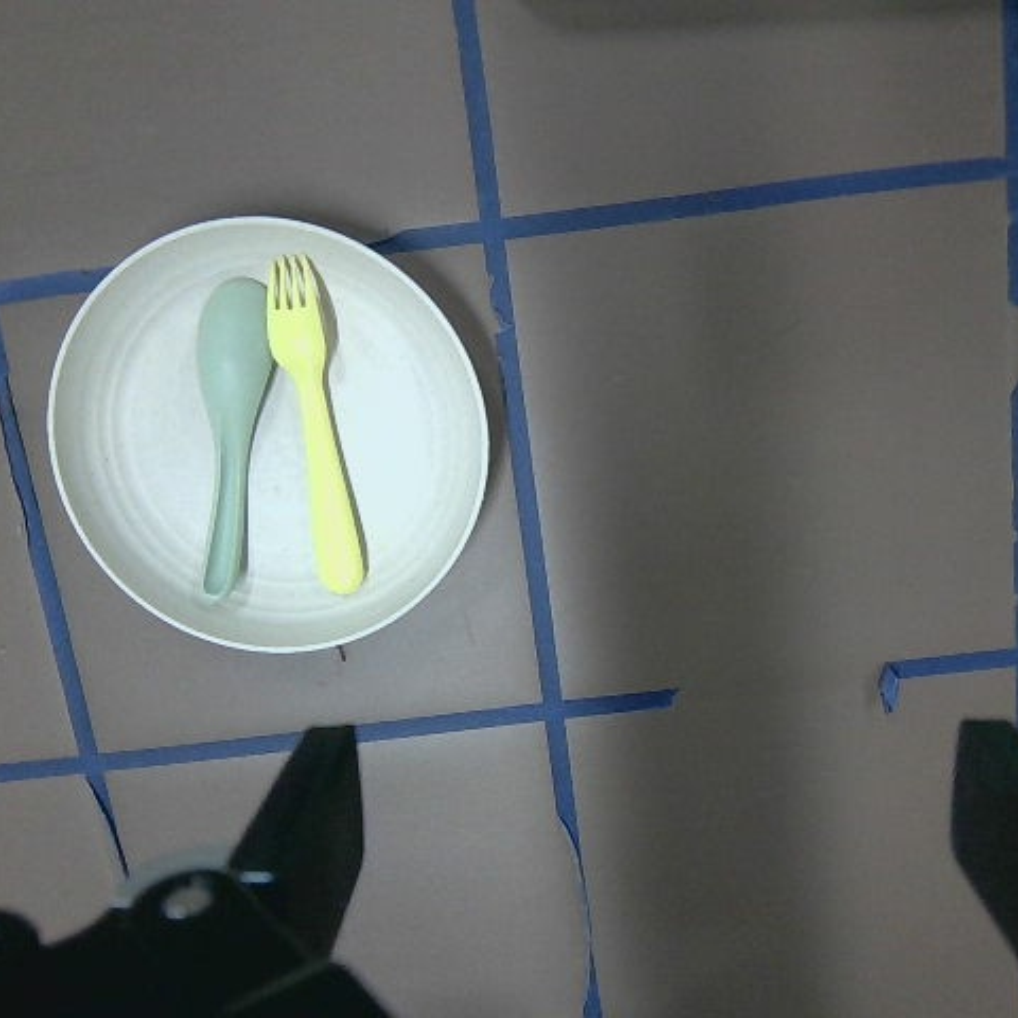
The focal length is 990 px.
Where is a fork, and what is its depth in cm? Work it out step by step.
Pixel: (295, 327)
Edges: (284, 256), (341, 593)
Apparent size = sqrt((341 - 284)**2 + (593 - 256)**2) = 342 px
True size ~ 15.8 cm
Distance from the camera = focal length * true size / apparent size = 990 * 15.8 / 342 = 45.7 cm
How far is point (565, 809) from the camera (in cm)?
51.5
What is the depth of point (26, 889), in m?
0.524
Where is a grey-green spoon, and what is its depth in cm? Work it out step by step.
Pixel: (234, 359)
Edges: (235, 278), (235, 582)
Apparent size = 582 - 278 = 304 px
True size ~ 14.4 cm
Distance from the camera = focal length * true size / apparent size = 990 * 14.4 / 304 = 46.9 cm
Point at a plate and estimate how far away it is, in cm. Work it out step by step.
Pixel: (130, 440)
Edges: (108, 275), (426, 593)
Apparent size = sqrt((426 - 108)**2 + (593 - 275)**2) = 450 px
True size ~ 19.8 cm
Distance from the camera = focal length * true size / apparent size = 990 * 19.8 / 450 = 43.6 cm
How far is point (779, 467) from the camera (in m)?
0.476
